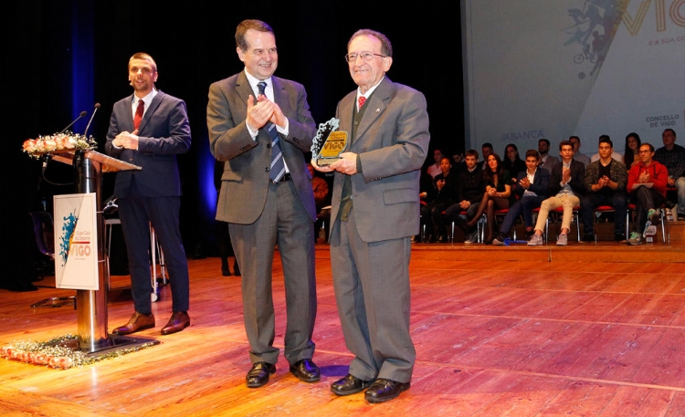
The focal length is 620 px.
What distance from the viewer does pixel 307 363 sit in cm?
264

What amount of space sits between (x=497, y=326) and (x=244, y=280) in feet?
5.40

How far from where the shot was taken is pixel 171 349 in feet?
10.8

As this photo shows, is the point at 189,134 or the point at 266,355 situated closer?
the point at 266,355

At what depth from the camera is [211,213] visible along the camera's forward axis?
365 inches

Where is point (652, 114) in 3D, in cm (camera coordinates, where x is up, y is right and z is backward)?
(129, 426, -845)

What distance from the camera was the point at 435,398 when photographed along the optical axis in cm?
231

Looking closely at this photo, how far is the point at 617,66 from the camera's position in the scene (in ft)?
28.6

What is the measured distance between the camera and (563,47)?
915 centimetres

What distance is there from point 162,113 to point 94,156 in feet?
2.05

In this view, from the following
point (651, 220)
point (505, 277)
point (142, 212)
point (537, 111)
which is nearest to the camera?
point (142, 212)

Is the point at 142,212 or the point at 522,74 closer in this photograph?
the point at 142,212

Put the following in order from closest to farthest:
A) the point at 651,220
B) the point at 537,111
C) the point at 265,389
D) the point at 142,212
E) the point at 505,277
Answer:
the point at 265,389 → the point at 142,212 → the point at 505,277 → the point at 651,220 → the point at 537,111

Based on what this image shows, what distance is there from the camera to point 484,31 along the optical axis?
988 centimetres

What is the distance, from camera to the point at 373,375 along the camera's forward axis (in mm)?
2436

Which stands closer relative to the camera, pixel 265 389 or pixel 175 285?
pixel 265 389

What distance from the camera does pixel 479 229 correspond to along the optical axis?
336 inches

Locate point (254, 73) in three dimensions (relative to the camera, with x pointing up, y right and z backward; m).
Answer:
(0.58, -0.38, -2.65)

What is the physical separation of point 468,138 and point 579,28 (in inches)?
90.8

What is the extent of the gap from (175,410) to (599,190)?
6.19 metres

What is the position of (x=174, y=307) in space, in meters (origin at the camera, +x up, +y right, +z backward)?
(-0.62, -1.04, -3.81)

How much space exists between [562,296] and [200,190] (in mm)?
5939

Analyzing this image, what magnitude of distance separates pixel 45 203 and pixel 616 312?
6.47 meters
